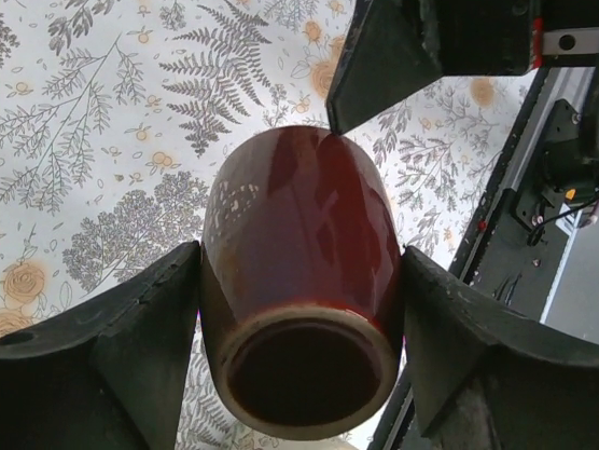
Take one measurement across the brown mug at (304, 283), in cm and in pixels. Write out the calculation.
Physical span ≈ 5.0 cm
Opposite edges: (202, 283), (399, 283)
Apparent span = 399 - 202 = 197 px
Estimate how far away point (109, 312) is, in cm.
8.8
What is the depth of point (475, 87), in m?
0.579
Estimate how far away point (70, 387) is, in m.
0.063
